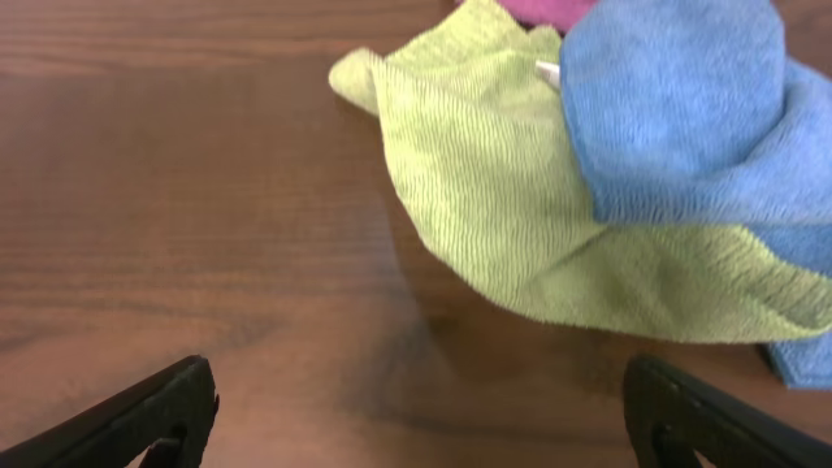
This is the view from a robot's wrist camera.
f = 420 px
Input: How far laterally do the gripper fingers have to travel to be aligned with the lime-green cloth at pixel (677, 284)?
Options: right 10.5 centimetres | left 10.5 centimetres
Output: right 10.5 centimetres
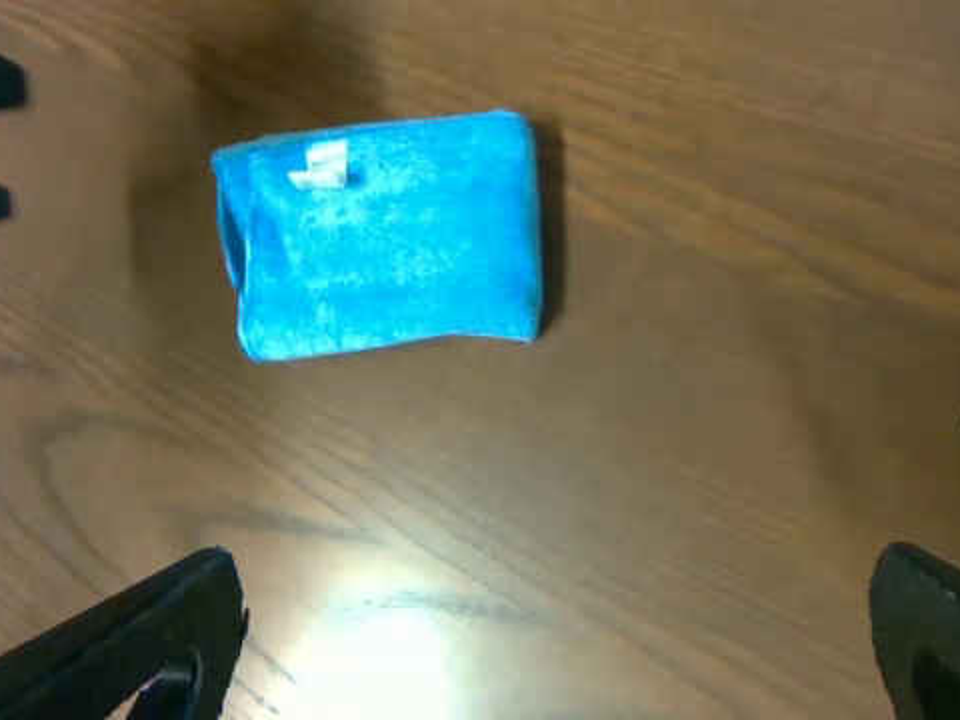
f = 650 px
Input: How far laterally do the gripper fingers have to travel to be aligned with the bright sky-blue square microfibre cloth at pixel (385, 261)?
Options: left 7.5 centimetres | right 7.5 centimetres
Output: left 7.5 centimetres
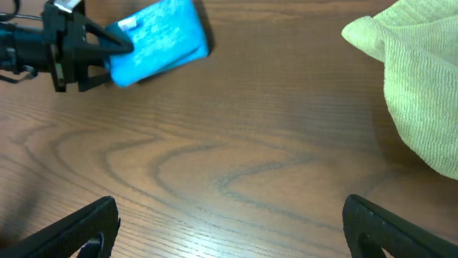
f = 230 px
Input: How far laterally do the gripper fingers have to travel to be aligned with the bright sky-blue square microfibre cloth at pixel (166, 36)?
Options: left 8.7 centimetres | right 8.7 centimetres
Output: left 8.7 centimetres
